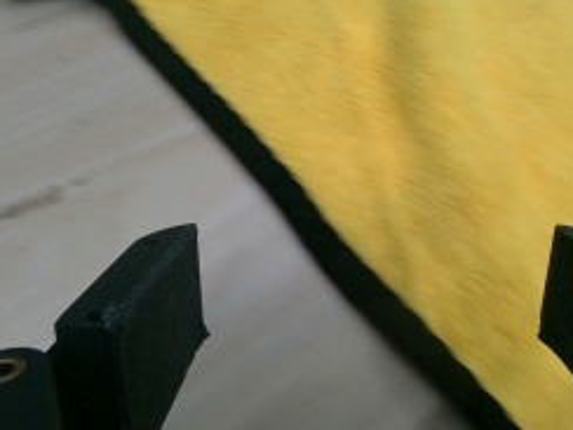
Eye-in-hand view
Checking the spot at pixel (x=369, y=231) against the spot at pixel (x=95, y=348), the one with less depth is the spot at pixel (x=95, y=348).
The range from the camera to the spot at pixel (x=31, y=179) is 16.6 cm.
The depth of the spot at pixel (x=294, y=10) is 21.4 cm.
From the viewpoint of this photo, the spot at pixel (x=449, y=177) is 16.8 cm away.
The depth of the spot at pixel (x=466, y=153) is 17.4 cm.
